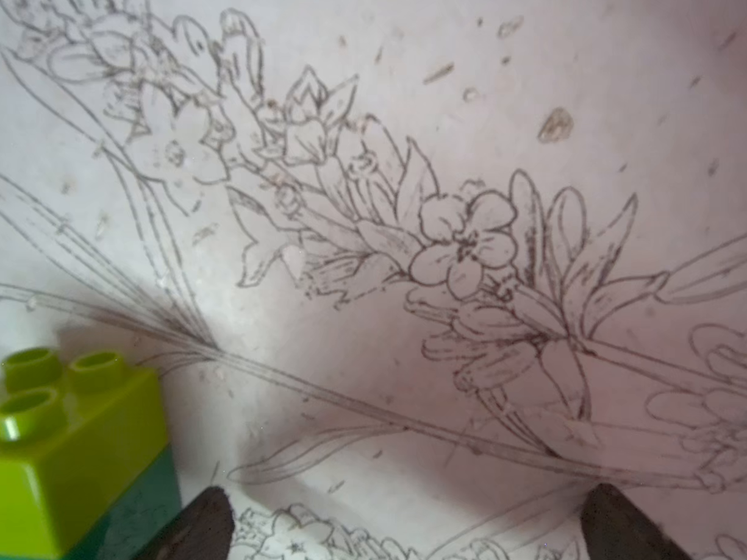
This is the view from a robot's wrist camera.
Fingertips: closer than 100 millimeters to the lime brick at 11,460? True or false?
True.
